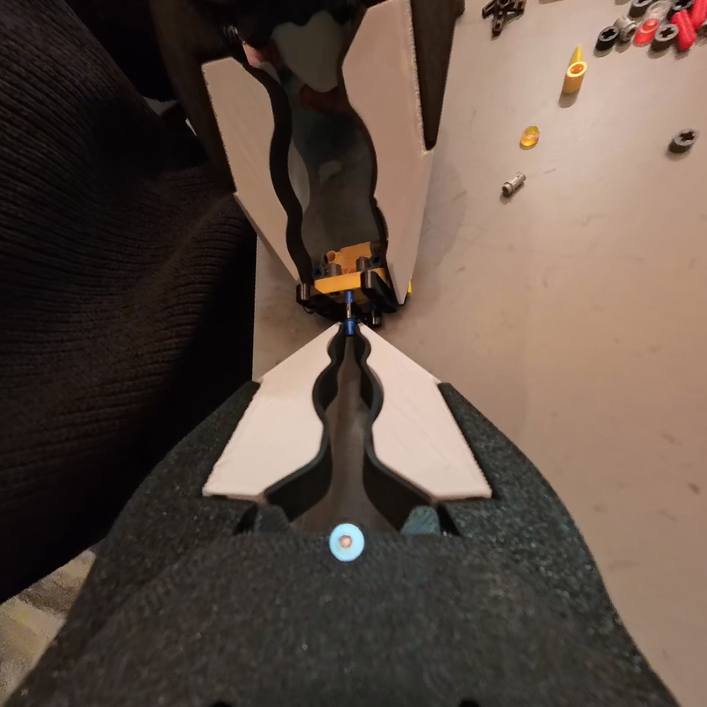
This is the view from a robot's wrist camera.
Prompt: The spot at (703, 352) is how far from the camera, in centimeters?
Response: 11.0 centimeters

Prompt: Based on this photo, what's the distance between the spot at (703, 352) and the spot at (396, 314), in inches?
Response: 4.7 inches

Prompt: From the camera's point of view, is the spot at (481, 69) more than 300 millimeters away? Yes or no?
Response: no

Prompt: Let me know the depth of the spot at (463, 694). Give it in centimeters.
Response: 3.7 centimeters

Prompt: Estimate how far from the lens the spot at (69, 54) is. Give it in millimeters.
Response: 173 millimeters

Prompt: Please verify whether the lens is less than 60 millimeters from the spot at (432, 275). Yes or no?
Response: no

